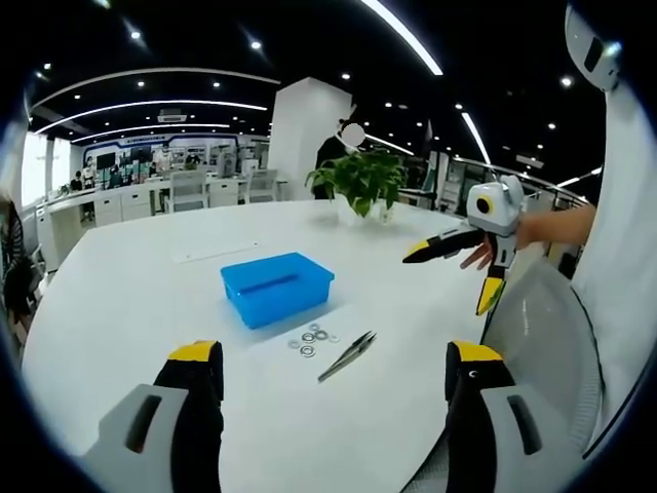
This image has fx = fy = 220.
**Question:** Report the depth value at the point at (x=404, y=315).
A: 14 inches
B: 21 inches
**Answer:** A

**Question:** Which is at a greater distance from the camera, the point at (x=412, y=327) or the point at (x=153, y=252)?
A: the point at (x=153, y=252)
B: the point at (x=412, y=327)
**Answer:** A

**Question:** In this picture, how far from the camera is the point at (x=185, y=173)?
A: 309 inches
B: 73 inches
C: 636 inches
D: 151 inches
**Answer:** B

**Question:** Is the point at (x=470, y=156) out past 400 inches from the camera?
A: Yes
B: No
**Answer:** B

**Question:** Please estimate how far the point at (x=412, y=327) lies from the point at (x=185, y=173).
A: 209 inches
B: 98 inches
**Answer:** B

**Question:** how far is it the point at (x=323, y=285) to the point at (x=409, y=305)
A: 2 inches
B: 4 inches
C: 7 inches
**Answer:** C

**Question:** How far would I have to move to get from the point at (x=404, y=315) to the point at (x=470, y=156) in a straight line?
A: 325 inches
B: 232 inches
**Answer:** B

